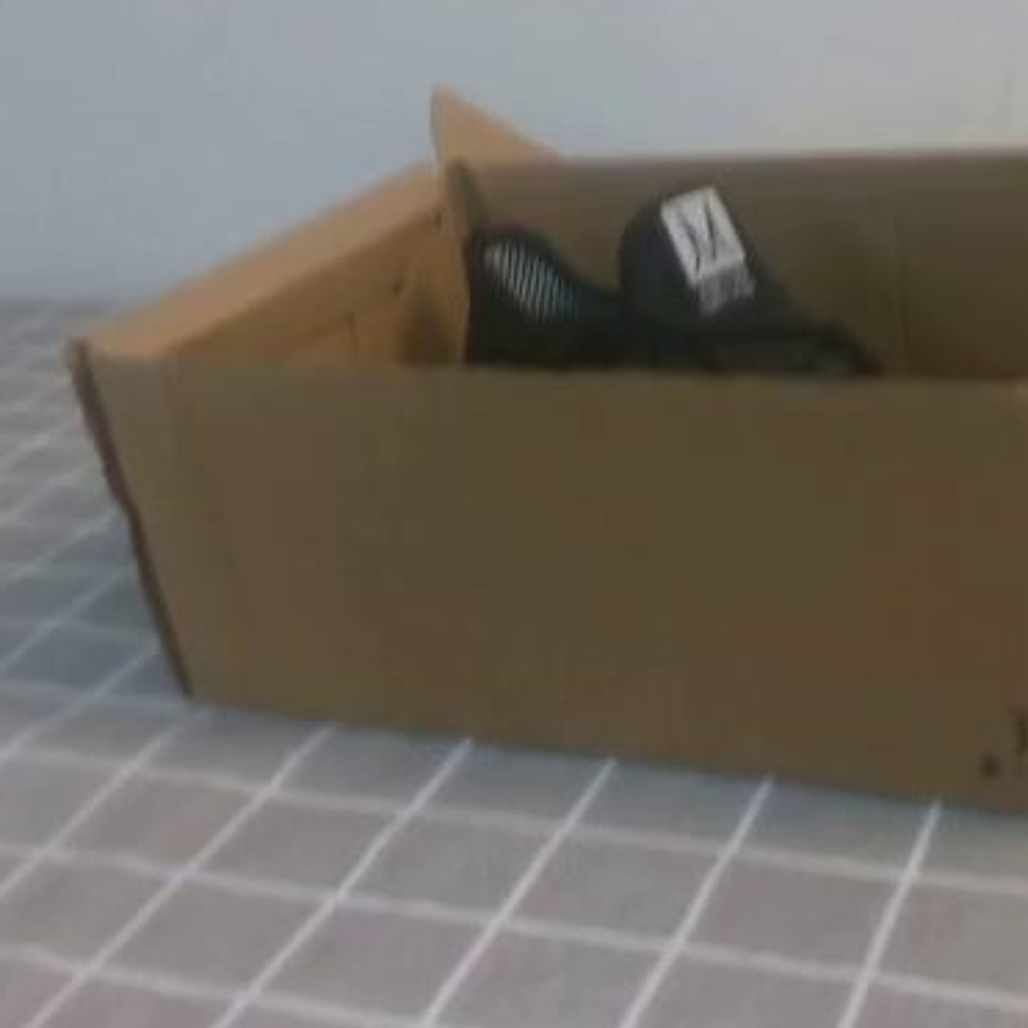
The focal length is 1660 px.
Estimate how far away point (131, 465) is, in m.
0.492
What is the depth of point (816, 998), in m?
0.380
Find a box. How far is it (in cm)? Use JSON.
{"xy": [971, 576], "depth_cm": 40.1}
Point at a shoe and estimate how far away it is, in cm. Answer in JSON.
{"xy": [708, 305], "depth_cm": 54.5}
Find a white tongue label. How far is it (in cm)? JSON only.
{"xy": [700, 230], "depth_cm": 54.8}
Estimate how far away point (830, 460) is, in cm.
39.9
